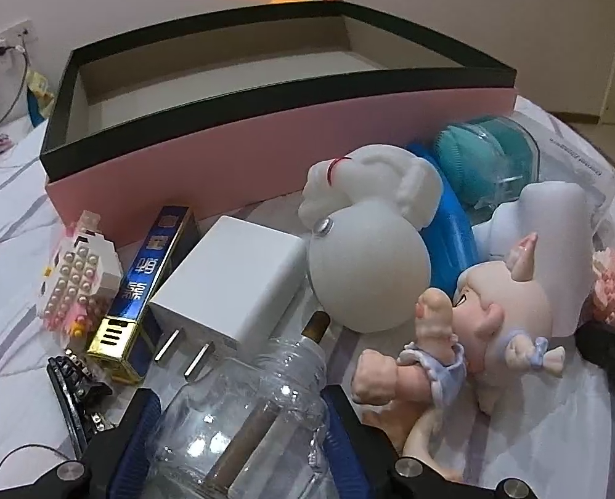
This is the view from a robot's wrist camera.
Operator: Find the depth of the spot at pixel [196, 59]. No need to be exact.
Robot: 33 cm
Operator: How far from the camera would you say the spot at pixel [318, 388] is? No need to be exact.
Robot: 11 cm
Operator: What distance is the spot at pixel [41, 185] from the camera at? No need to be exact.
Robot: 21 cm
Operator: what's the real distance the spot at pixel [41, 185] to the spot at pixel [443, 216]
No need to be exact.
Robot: 24 cm
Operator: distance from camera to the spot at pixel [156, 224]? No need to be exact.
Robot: 15 cm
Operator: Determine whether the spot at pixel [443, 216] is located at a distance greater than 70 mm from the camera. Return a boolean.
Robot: true
